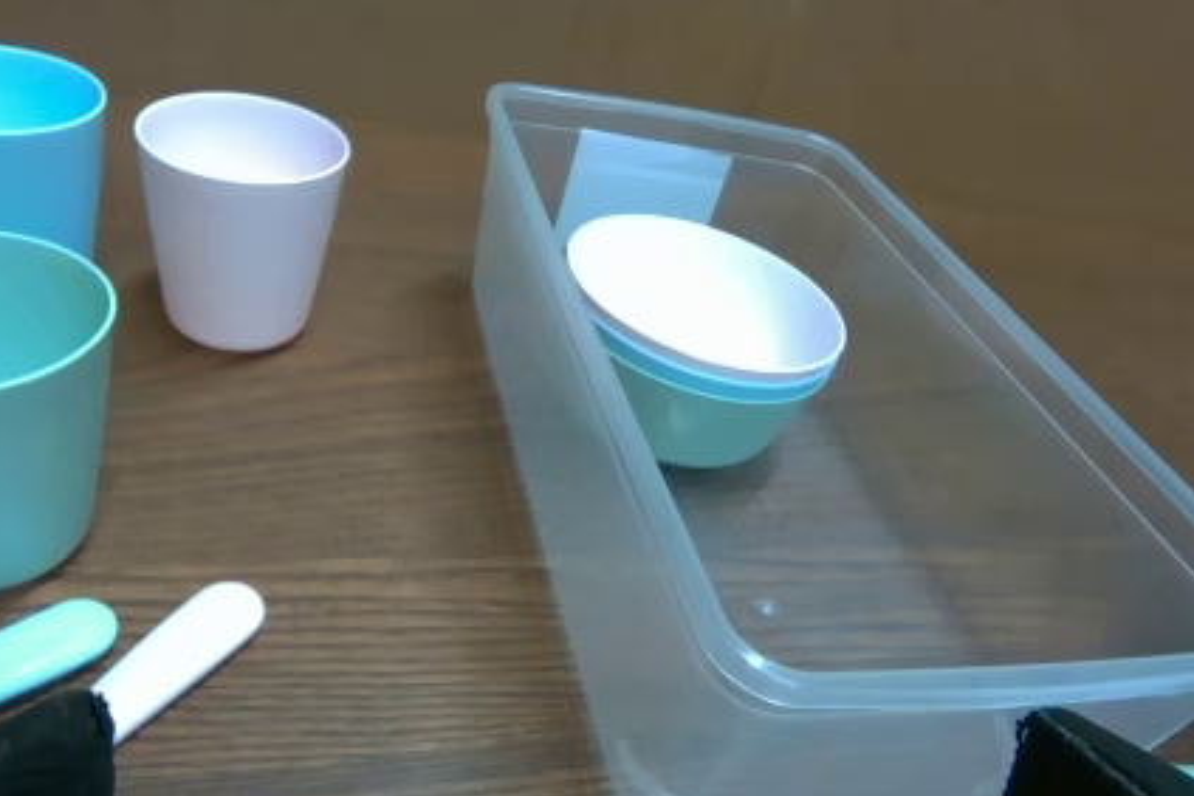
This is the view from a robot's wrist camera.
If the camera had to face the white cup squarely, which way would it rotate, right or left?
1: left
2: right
1: left
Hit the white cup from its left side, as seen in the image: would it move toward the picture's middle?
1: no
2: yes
2: yes
